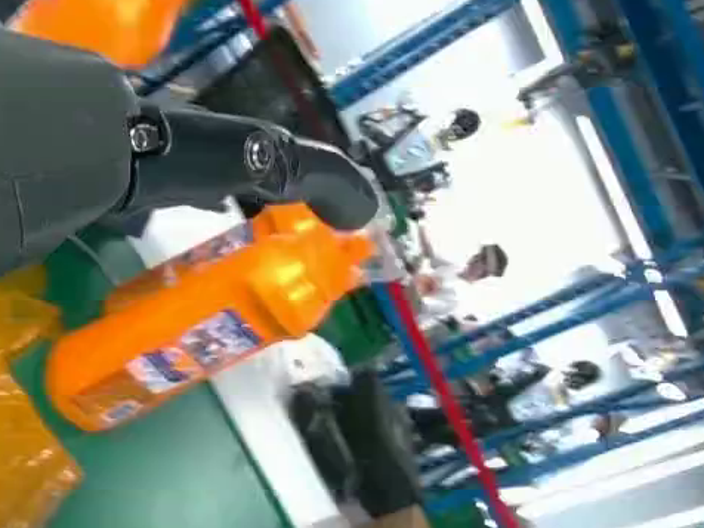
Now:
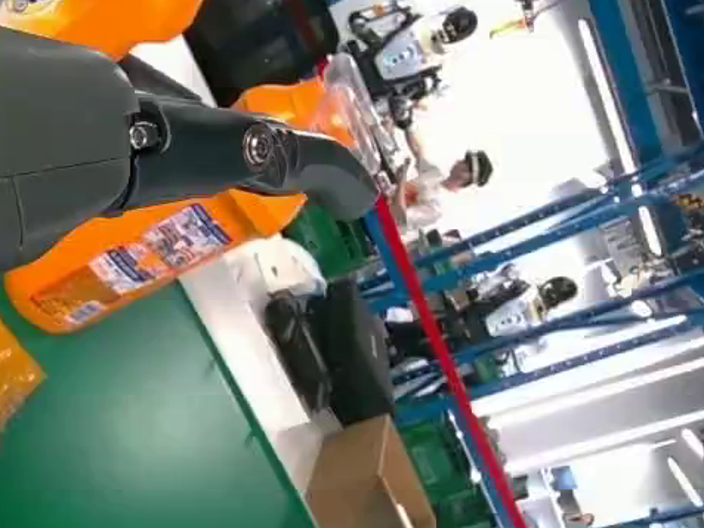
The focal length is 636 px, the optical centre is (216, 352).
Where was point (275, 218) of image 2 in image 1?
[303, 319]
